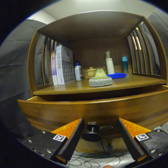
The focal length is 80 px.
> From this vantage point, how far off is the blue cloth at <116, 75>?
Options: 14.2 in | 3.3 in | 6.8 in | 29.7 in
14.2 in
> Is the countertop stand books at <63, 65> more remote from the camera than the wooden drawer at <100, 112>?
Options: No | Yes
Yes
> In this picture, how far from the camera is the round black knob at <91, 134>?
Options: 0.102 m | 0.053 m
0.102 m
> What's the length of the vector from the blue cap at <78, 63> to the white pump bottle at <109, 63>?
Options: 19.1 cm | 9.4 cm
19.1 cm
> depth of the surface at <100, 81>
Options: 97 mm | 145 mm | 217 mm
217 mm
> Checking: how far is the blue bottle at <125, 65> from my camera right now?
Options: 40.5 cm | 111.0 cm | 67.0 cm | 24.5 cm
40.5 cm
